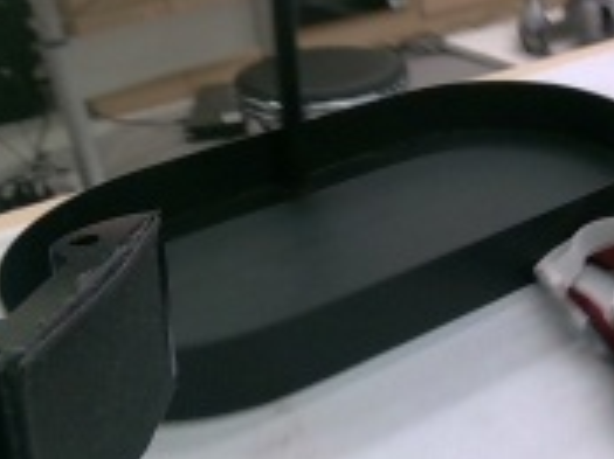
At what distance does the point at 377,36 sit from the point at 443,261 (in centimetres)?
279.3

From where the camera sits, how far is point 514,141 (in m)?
0.41

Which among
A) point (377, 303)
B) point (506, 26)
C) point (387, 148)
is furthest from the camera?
point (506, 26)

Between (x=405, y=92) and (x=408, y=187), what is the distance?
0.07m

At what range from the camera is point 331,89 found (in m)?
1.27

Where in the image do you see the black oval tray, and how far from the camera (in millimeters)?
(377,211), 366 millimeters

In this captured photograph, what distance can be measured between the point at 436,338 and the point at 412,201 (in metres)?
0.11

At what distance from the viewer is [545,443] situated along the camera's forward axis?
0.22m

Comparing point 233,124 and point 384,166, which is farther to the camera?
point 233,124

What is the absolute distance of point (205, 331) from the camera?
0.30 metres

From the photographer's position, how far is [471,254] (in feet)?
0.89

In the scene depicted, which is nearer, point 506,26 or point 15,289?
point 15,289

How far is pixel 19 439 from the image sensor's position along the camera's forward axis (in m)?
0.07

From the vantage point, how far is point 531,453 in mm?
219

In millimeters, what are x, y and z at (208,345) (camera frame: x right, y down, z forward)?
(-30, 36, 241)

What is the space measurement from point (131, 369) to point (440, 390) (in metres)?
0.17

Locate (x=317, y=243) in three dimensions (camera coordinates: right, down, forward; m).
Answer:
(0.006, 0.006, 0.347)

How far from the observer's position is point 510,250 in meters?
0.28
